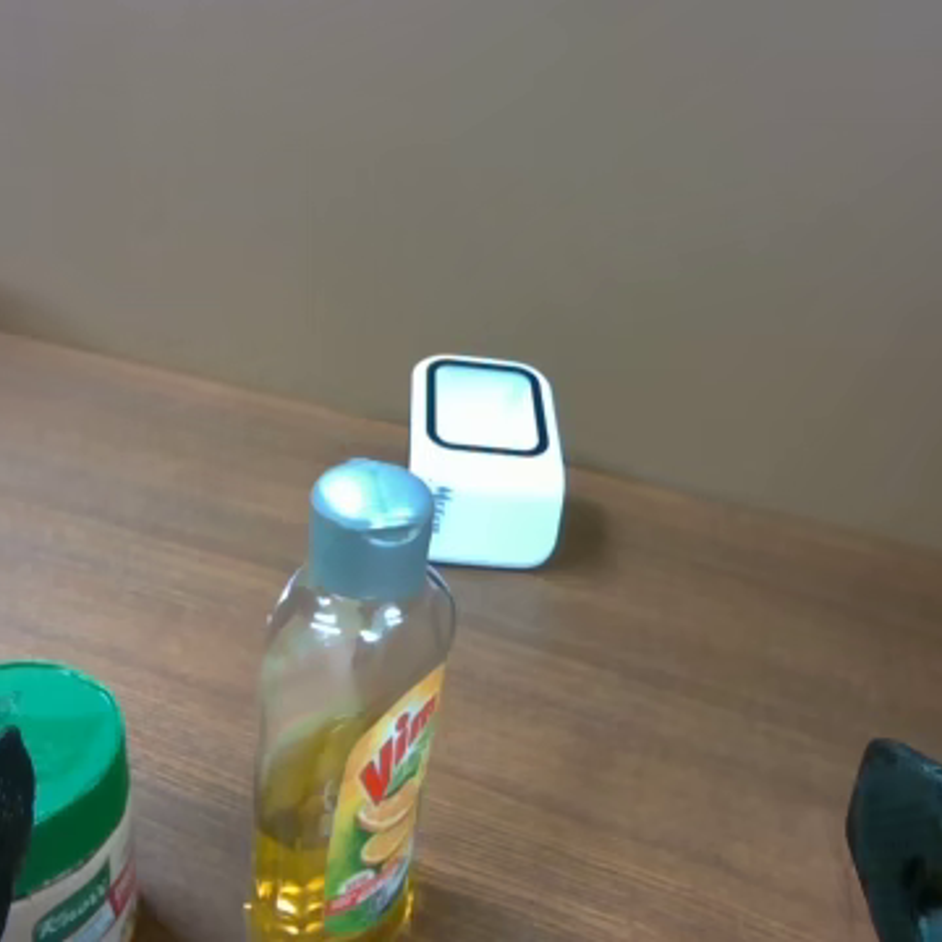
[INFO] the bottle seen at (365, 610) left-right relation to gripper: Left.
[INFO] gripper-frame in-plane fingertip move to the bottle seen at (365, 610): Left: 0.020 m and down: 0.048 m.
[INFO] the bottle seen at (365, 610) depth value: 0.210 m.
